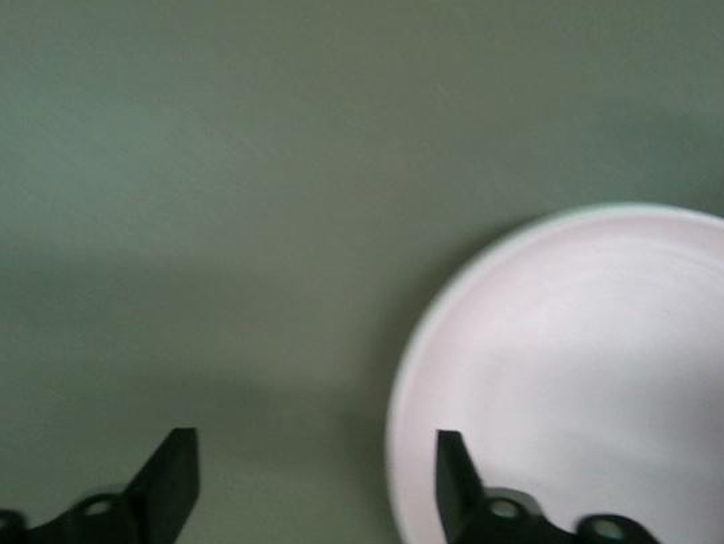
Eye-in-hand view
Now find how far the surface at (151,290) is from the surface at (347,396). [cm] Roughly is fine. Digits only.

11

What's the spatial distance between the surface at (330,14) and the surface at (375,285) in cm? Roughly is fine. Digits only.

13

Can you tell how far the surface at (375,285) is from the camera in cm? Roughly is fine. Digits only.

25

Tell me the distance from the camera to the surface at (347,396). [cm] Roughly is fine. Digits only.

25

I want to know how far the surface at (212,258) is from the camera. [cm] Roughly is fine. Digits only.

25

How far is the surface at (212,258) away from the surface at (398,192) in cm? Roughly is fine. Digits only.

9

